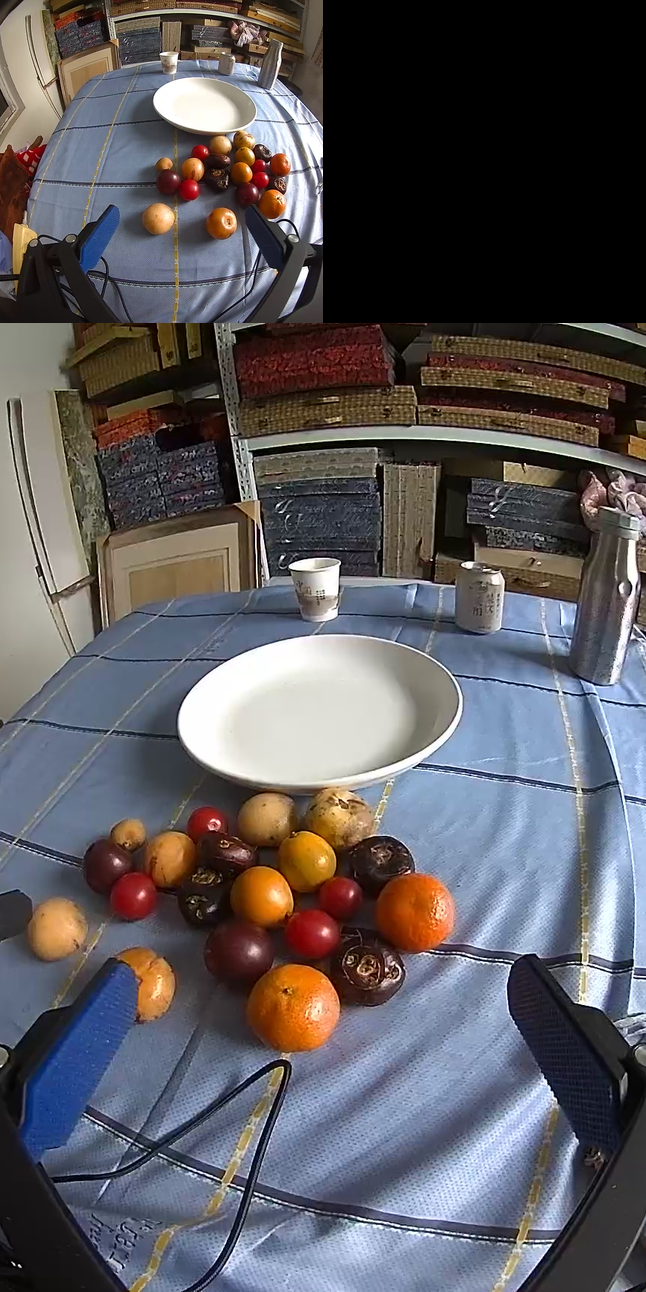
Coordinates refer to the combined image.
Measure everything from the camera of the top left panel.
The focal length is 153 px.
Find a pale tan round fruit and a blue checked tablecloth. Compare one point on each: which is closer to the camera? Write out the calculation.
Pale tan round fruit: pixel (158, 218), depth ~ 19.2 cm
Blue checked tablecloth: pixel (124, 154), depth ~ 29.1 cm
Compare the depths: 19.2 < 29.1
Closer: pale tan round fruit
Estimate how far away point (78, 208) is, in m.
0.221
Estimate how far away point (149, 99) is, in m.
0.405
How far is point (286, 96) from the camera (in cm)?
45.2
